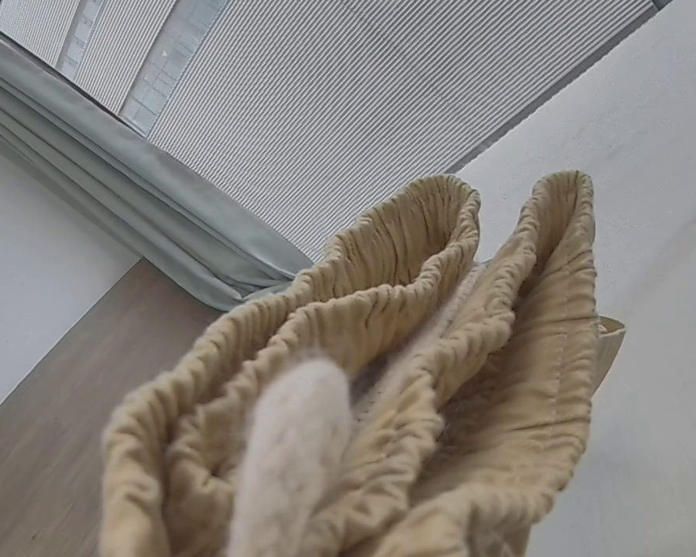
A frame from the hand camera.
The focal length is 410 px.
Where along the depth axis is the spot at (442, 129), counting from the camera? 113.3 centimetres
Let me know the depth of the spot at (399, 63). 106.6 centimetres
Measure the spot at (334, 169) to the spot at (154, 281), straight line. 67.4 centimetres
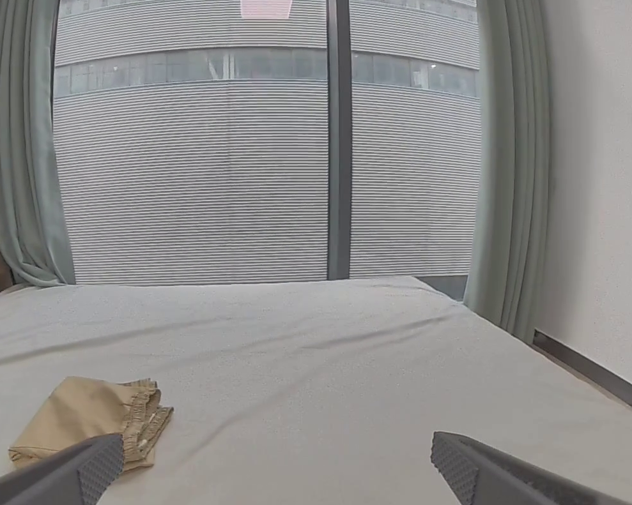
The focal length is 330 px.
Where along the depth axis is the spot at (512, 69), counting from the camera? 144.3 centimetres
Let me know the depth of the spot at (300, 375). 70.2 centimetres
Measure the spot at (179, 225) to the spot at (220, 260), straight line. 25.6 centimetres
